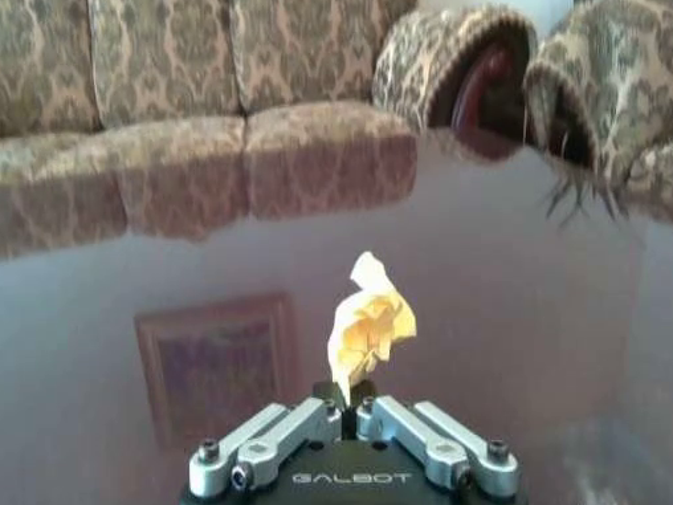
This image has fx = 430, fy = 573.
### Determine whether pixel (611, 109) is located at a distance greater than 69 cm from the camera. (yes/no)
yes

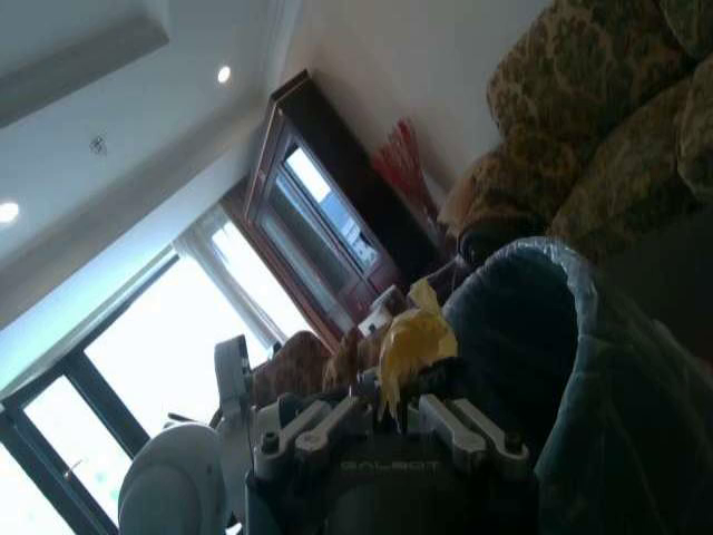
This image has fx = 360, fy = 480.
### Determine whether pixel (661, 120) is located at a distance greater than 200 cm from the camera. (yes/no)
no

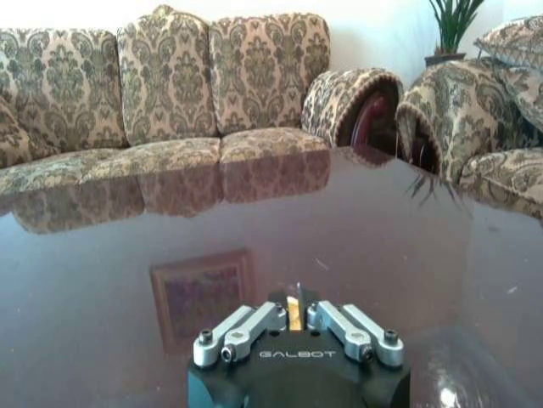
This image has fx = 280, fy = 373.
### Determine whether pixel (416, 307) is located at a distance greater than 12 cm from the camera. (yes/no)
yes

